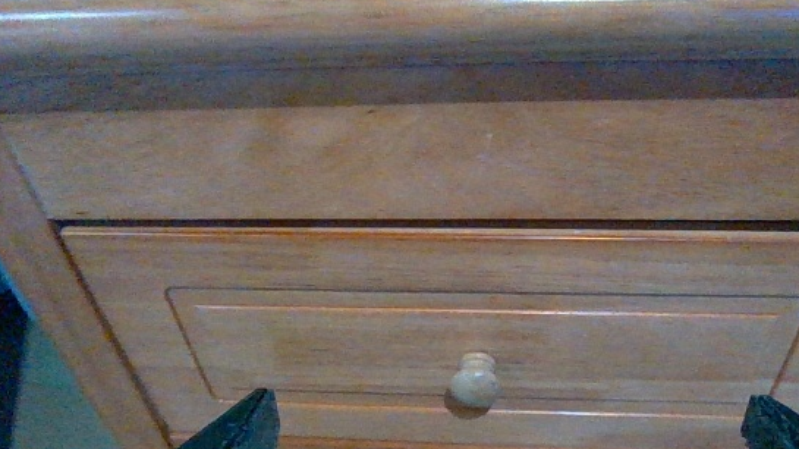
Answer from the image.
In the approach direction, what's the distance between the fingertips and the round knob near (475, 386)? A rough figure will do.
Approx. 14 cm.
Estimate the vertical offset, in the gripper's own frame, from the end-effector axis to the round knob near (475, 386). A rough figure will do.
Down by 10 cm.
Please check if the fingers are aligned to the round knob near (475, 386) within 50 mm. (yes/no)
no
